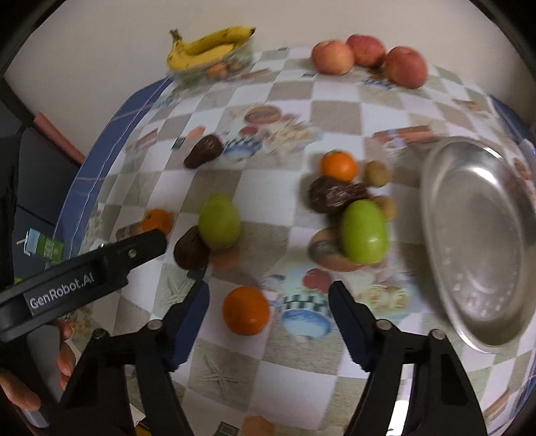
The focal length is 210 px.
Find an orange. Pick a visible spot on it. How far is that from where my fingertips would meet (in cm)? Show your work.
Where the fingertips would meet: at (268, 287), depth ~ 12.9 cm
Orange: at (246, 311), depth ~ 13.9 cm
Forward = object depth - fingertip depth = 13.9 - 12.9 = 1.0 cm
Right of the fingertips ~ -1.6 cm
Down from the fingertips ~ 2.1 cm
Distance = sqrt(forward**2 + right**2 + down**2) = sqrt(1.0**2 + (-1.6)**2 + 2.1**2) = 2.8 cm
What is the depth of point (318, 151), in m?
0.208
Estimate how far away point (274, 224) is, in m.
0.191
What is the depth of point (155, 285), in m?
0.200
